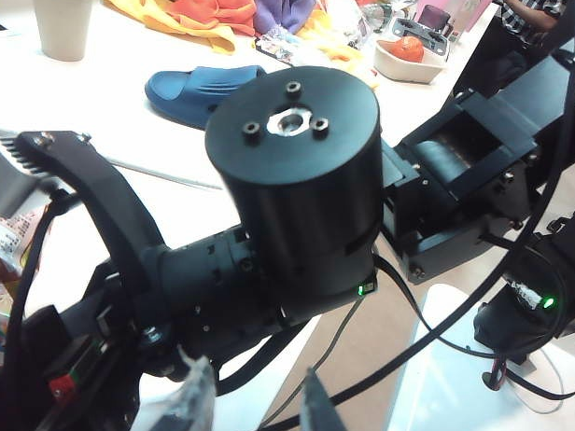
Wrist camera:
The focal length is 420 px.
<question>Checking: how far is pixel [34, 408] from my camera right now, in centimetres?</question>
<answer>15.3</answer>
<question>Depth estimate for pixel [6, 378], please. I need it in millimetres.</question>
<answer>151</answer>
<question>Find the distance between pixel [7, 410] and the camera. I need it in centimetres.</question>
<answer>15.1</answer>
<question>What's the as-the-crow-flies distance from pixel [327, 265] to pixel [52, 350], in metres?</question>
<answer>0.105</answer>
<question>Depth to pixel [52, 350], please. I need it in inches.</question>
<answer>6.2</answer>
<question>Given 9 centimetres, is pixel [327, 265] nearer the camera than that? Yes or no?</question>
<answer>No.</answer>
